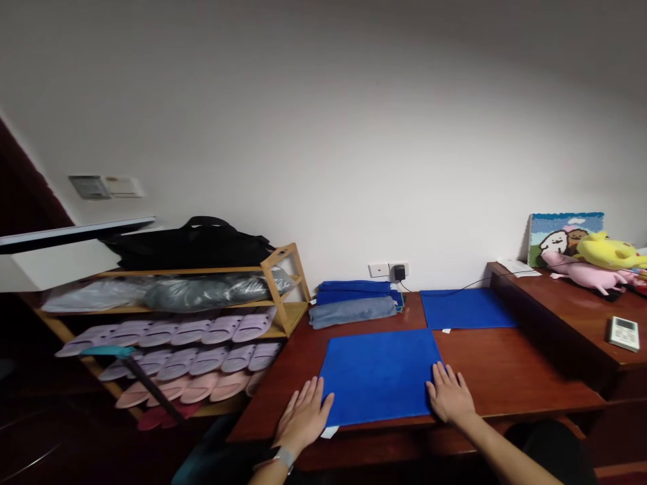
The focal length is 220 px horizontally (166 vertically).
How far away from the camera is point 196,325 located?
3.419 feet

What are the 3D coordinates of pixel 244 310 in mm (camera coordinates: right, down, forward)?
(-311, 389, 1123)

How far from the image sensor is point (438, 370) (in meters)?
0.517

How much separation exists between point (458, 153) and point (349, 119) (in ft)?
1.714

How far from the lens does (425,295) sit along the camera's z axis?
2.913ft

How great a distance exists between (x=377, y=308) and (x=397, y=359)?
0.885ft

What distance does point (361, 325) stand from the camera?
0.815 meters

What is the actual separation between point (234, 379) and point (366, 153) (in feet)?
4.531

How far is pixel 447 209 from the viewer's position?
0.867m

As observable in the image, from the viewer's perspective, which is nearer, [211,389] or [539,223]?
[539,223]

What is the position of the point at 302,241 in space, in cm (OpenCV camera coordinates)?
(-7.6, -0.3, 97.0)

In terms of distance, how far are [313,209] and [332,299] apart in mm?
495

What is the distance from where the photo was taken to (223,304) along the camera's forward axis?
0.859 m

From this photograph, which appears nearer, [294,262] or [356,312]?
[356,312]

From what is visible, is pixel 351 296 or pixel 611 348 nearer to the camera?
pixel 611 348

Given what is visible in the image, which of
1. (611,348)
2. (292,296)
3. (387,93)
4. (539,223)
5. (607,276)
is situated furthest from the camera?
(292,296)

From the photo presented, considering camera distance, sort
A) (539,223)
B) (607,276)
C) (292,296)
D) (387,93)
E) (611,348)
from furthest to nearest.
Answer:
(292,296) > (387,93) > (539,223) > (607,276) > (611,348)

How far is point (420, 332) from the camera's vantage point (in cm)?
69.0

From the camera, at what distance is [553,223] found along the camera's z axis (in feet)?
2.071

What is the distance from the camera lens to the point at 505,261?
0.778m

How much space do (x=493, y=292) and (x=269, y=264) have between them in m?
0.925

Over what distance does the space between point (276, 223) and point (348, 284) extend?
1.413 ft

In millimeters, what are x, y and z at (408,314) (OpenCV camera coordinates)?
(319, 379, 802)
